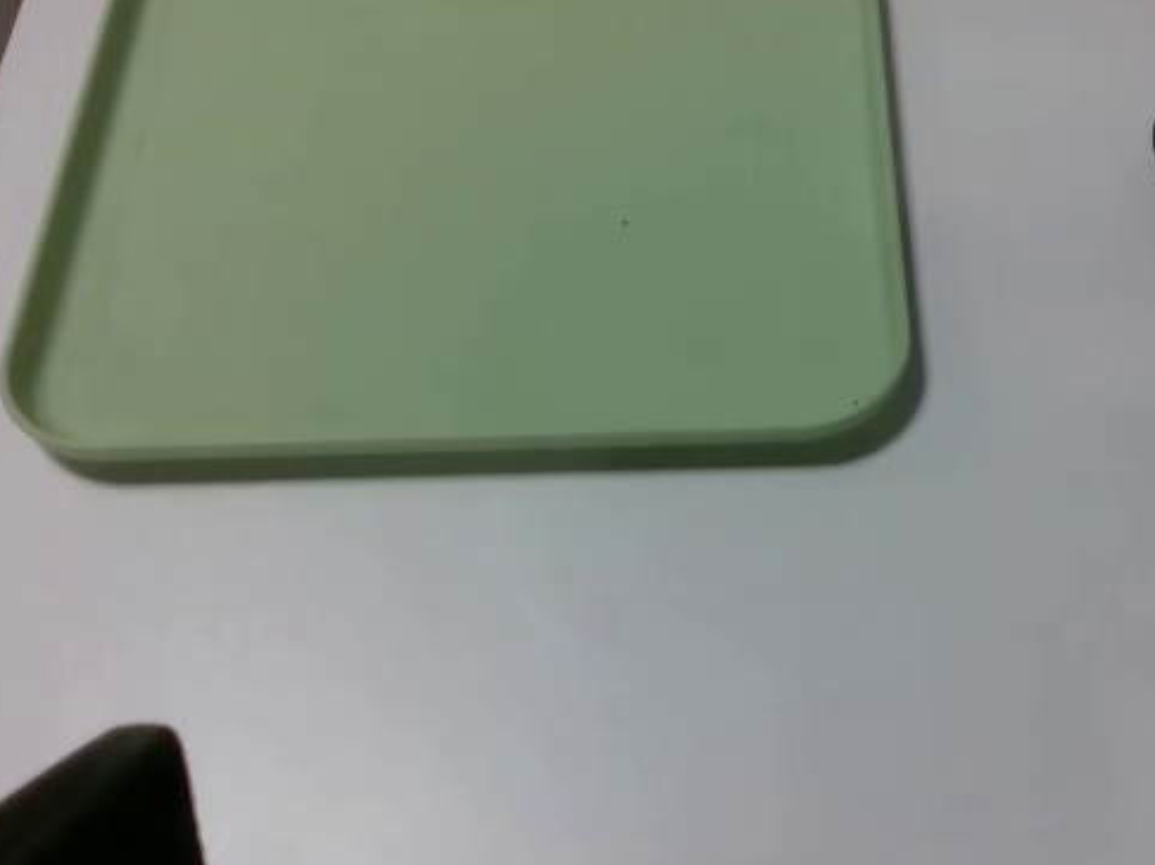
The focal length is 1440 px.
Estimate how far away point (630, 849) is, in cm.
35.4
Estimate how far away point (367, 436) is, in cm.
41.0
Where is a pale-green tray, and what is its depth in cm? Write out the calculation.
Position in the image: (892, 236)
Opposite edges: (55, 180), (899, 180)
Size in the image = 899 − 55 = 844 px
True size ≈ 26.8 cm
Distance = focal length × true size / size in the image = 1440 × 26.8 / 844 = 45.7 cm
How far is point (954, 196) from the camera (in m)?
0.457
